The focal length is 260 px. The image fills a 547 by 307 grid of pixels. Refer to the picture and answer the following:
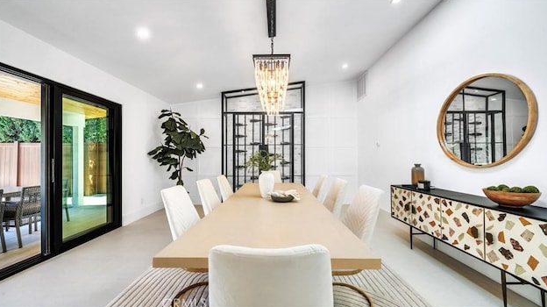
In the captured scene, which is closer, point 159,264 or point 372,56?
point 159,264

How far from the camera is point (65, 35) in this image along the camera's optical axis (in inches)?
111

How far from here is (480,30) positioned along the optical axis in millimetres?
2684

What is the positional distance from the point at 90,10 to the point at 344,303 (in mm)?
3365

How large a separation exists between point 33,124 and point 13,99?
33 centimetres

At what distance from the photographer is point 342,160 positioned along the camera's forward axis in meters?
6.51

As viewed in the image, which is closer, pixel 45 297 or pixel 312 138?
pixel 45 297

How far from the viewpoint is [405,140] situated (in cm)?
423

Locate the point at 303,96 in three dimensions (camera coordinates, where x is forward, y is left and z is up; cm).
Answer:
(624, -73, 139)

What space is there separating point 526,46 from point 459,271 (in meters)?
2.22

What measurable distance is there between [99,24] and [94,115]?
5.60ft

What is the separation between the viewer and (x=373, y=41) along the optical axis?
4.29 m

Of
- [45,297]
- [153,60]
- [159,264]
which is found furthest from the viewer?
[153,60]

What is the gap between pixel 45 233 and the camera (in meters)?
3.00

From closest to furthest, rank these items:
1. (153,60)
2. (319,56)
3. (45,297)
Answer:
1. (45,297)
2. (153,60)
3. (319,56)

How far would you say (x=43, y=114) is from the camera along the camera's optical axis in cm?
301

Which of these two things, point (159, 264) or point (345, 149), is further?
point (345, 149)

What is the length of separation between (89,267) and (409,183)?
446 centimetres

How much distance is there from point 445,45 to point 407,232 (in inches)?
108

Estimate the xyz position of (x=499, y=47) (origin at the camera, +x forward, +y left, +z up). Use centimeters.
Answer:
(247, -217, 102)

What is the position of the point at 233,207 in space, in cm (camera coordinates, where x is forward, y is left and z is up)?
(217, 34, -45)

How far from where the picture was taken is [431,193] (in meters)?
2.90

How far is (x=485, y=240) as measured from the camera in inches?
83.4
